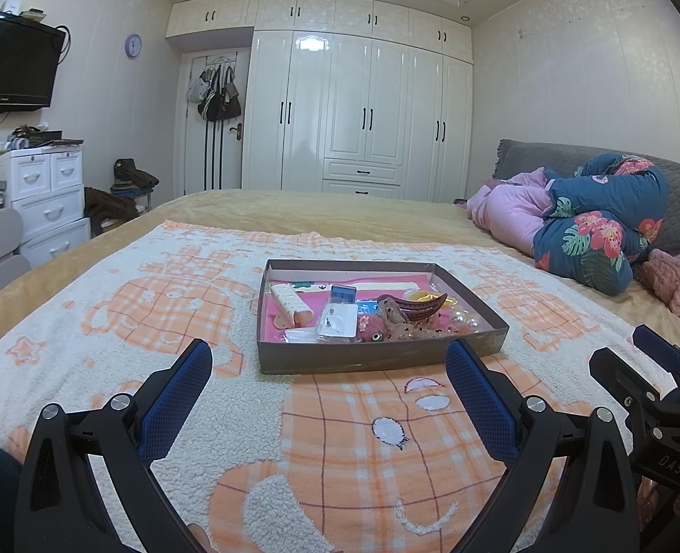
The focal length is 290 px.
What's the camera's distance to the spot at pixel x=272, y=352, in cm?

About 26 centimeters

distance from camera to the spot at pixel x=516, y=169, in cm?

About 175 centimeters

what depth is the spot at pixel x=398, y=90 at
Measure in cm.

About 240 centimeters

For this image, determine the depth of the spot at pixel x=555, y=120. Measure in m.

About 1.49 meters

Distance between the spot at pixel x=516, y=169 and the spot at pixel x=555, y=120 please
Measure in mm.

About 568 millimeters

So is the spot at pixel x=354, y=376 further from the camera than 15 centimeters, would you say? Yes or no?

Yes

